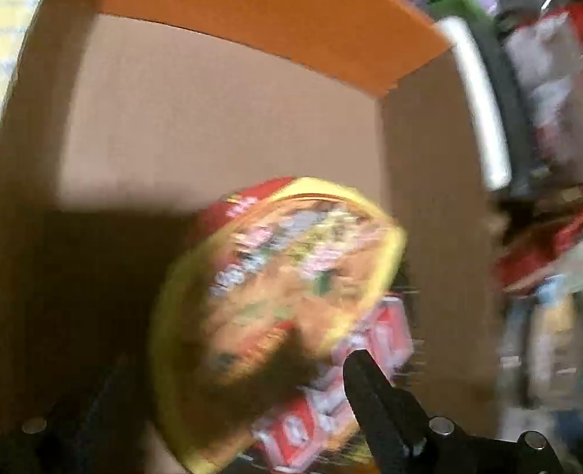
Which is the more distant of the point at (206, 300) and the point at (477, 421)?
the point at (477, 421)
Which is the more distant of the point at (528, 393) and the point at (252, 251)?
the point at (528, 393)
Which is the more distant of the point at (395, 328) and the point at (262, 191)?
the point at (395, 328)
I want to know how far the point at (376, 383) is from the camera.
95 mm
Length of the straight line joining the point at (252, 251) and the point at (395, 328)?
102 mm
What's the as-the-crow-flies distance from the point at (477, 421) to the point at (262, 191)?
186 mm
